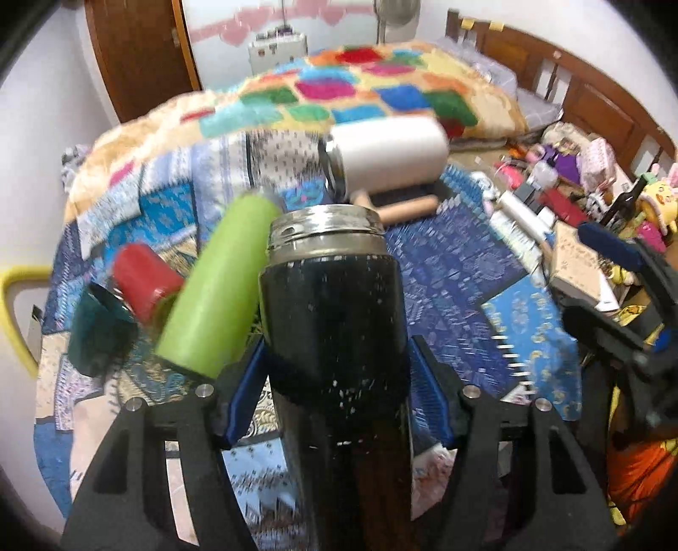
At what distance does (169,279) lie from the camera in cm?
18.8

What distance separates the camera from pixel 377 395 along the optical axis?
0.08m

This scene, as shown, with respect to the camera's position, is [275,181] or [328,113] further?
[328,113]

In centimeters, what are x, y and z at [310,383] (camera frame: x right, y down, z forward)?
(-1.0, 3.8, 8.4)

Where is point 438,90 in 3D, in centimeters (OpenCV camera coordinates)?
(30.5, -56.2, 61.6)

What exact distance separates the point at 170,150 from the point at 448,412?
0.58 meters

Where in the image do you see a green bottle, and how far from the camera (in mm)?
[216, 288], 171 mm

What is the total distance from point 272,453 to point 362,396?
125 millimetres

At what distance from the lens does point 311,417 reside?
8.3cm

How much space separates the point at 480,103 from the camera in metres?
0.62

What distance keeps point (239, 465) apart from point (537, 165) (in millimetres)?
778

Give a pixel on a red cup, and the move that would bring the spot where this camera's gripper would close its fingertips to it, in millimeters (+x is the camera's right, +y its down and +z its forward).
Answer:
(144,275), offset (-175, -33, 56)

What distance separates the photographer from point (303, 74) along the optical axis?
621 millimetres

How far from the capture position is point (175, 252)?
27.1cm

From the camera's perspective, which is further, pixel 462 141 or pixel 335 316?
pixel 462 141

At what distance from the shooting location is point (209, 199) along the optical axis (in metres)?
0.41

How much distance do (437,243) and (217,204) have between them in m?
0.37

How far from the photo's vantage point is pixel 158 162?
0.39 m

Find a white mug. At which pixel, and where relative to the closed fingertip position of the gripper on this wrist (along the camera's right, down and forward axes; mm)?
(390, 148), offset (51, -160, 107)

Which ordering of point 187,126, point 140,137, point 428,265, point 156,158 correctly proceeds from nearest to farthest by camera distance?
point 428,265, point 156,158, point 187,126, point 140,137

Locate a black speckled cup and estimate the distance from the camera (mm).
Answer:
(335,314), 85 mm

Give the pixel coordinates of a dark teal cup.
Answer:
[95, 335]
